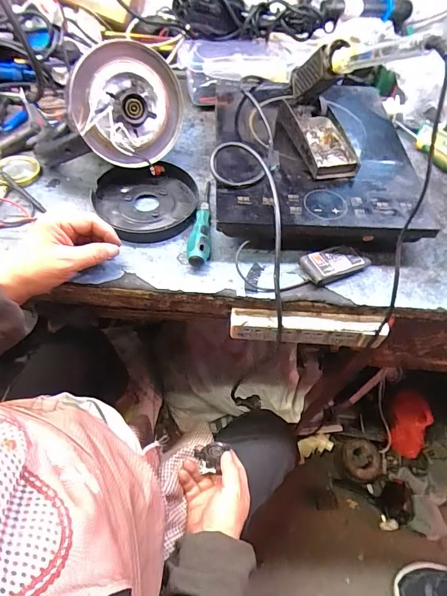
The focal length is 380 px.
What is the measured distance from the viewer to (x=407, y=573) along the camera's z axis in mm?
1002

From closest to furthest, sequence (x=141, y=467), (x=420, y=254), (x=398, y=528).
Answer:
(x=141, y=467), (x=420, y=254), (x=398, y=528)

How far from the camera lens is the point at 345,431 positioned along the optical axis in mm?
1178

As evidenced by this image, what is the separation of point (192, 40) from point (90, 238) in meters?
0.52

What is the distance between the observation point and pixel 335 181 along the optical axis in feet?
1.85

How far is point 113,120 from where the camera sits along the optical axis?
20.39 inches

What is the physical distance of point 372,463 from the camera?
111.4cm

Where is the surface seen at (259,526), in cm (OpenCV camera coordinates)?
(10.1, 64.2, 107.9)

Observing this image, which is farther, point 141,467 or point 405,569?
point 405,569

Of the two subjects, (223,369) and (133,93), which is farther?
(223,369)

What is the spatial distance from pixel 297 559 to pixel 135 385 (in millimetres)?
658

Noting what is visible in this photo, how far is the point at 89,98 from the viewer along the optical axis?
503mm

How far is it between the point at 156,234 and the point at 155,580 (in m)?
0.42

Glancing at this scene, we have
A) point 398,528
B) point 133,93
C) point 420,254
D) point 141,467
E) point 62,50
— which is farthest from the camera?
point 398,528

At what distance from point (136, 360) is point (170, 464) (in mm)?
584

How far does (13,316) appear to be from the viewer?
44.1cm

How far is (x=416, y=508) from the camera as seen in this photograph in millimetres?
1073

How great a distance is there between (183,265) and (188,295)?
0.150 feet

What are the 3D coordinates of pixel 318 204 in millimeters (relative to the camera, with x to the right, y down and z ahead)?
(131, -128, 529)

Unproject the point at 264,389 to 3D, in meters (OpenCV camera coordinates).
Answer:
(0.104, 0.230, 0.972)

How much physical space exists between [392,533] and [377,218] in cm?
98.9

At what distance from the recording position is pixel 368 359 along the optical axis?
0.69 m

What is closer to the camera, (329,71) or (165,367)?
(329,71)
